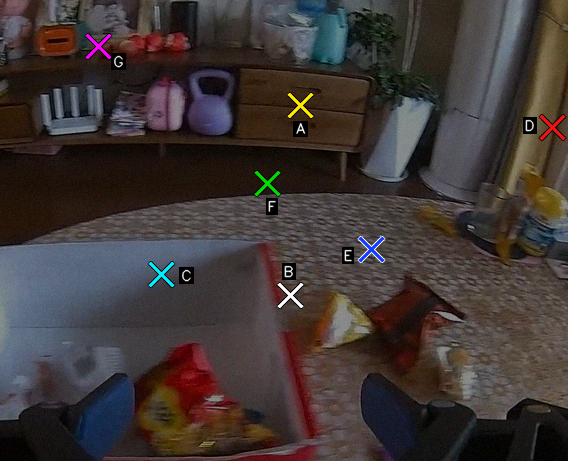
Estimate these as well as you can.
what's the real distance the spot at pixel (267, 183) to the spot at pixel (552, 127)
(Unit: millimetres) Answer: 1247 mm
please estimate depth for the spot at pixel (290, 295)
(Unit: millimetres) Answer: 512 mm
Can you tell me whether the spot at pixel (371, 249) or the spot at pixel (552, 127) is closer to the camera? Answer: the spot at pixel (371, 249)
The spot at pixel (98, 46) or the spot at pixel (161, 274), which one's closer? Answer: the spot at pixel (161, 274)
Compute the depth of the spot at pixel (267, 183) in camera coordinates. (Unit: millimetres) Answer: 1784 mm
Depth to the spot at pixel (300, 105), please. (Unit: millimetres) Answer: 1679 mm
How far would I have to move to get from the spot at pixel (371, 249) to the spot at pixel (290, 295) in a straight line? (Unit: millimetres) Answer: 162 mm
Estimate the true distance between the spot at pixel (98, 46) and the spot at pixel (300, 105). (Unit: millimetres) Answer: 847 mm
